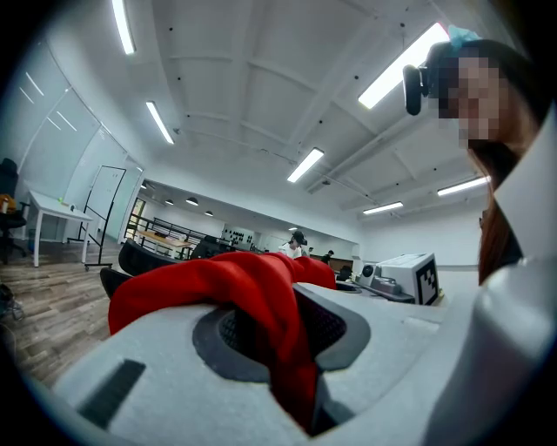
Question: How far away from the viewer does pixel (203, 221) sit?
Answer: About 5.84 metres

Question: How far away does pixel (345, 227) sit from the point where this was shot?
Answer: About 4.99 metres

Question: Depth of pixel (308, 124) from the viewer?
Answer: About 2.30 metres

